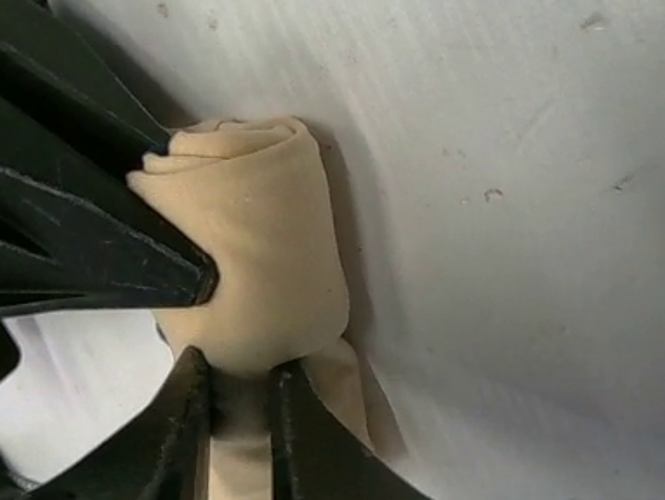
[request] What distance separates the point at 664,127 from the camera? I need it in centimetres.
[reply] Looks like 9.9 cm.
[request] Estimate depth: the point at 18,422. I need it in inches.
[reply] 12.4 in.
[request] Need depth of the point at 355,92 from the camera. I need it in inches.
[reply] Approximately 5.0 in.
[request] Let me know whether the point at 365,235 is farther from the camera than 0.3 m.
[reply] no
